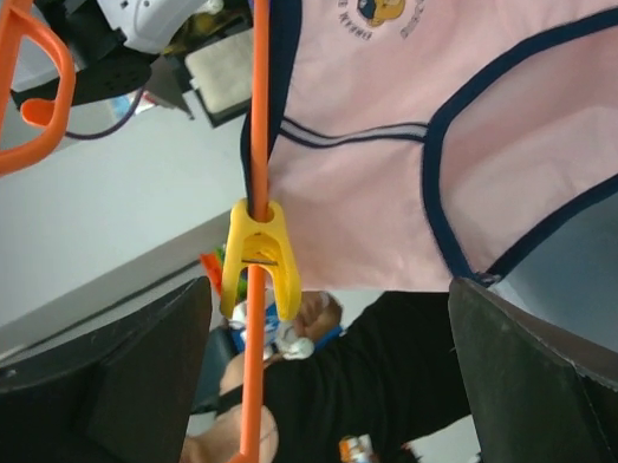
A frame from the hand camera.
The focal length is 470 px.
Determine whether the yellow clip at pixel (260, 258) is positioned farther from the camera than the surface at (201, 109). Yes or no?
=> No
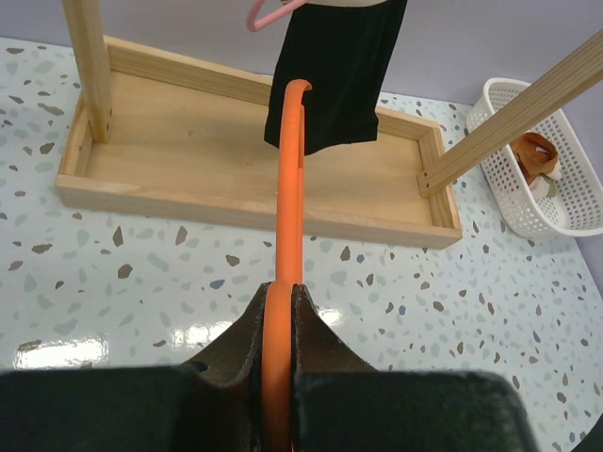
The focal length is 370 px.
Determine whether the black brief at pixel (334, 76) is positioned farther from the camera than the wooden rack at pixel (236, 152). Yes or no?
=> No
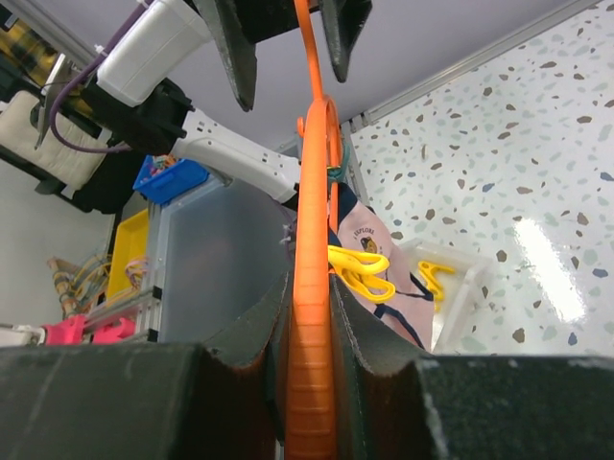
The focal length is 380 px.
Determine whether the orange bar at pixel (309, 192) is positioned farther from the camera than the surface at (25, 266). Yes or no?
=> No
